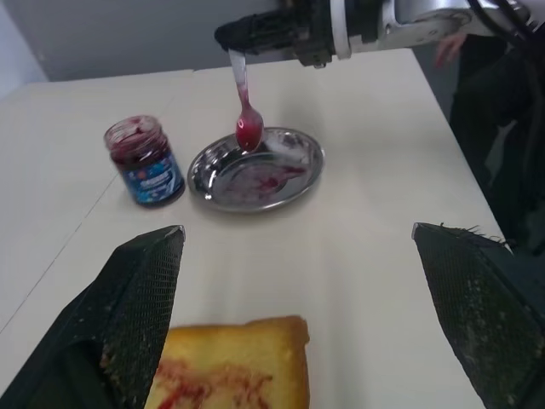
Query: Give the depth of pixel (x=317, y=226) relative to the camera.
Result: 297 millimetres
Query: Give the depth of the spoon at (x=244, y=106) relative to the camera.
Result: 327 millimetres
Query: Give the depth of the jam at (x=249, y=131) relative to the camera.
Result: 330 millimetres
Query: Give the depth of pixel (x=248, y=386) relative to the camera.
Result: 184 millimetres
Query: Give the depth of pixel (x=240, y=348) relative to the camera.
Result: 199 millimetres
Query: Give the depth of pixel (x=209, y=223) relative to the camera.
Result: 319 millimetres
